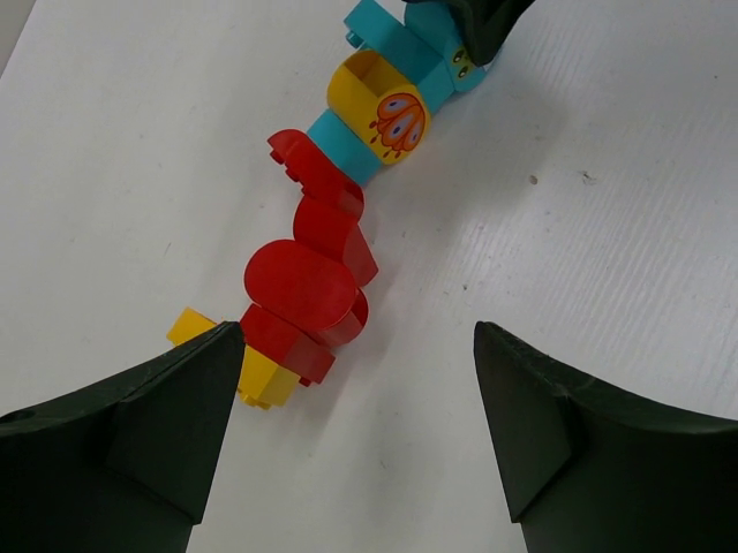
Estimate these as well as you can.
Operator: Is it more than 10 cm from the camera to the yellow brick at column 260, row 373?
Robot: Yes.
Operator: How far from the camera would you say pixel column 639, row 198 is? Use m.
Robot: Around 0.231 m.
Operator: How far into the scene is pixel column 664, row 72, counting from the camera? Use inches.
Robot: Around 9.3 in.
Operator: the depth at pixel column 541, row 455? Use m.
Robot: Around 0.090 m.
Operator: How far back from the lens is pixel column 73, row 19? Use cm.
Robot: Around 39.6 cm.
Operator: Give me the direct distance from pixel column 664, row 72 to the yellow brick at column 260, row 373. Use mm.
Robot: Around 260 mm.
